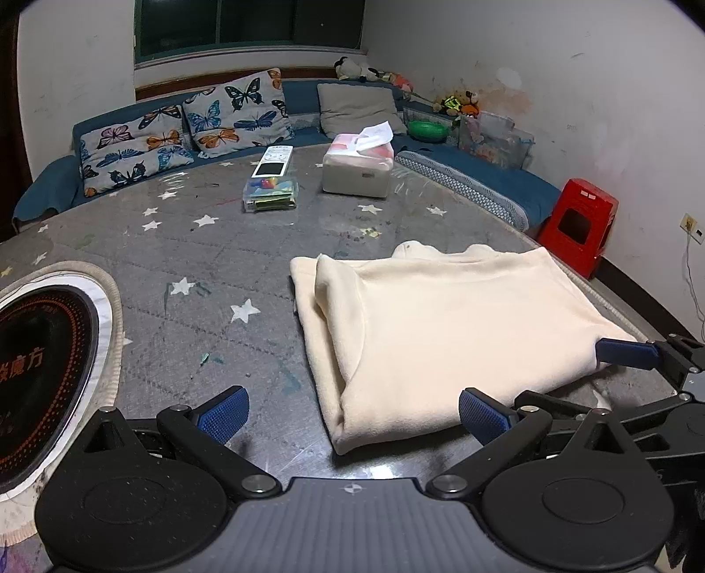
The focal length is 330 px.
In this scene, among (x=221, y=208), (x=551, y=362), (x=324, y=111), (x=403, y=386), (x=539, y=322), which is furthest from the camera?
(x=324, y=111)

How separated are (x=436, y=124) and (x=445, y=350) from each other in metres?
2.174

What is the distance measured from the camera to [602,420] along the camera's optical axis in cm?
7.6

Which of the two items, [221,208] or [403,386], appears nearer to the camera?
[403,386]

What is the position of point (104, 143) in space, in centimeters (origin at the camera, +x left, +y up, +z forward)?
(132.2, 87.9, 118.3)

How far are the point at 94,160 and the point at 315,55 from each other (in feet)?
6.470

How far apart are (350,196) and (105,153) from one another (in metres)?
1.642

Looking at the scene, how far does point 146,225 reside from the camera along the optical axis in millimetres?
331

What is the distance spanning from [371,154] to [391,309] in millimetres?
248

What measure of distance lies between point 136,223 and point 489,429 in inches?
16.70

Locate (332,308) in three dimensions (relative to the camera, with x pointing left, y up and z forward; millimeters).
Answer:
(14, 1, 207)

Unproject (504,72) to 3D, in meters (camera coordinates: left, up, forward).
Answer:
(-0.990, 1.569, 1.566)

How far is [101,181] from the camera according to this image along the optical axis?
45.01 inches

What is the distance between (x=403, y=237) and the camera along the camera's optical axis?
34.6 centimetres

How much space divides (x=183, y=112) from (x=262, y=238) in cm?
175.5

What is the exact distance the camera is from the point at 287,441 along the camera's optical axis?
0.172 metres

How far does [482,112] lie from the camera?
1670 mm

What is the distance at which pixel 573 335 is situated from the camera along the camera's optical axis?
21.7cm

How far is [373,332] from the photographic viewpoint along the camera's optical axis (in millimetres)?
204

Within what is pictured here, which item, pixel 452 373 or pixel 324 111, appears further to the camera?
pixel 324 111

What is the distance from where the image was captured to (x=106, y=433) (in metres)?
0.074

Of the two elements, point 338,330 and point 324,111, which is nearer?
point 338,330

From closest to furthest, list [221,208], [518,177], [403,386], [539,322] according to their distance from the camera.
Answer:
1. [403,386]
2. [539,322]
3. [221,208]
4. [518,177]
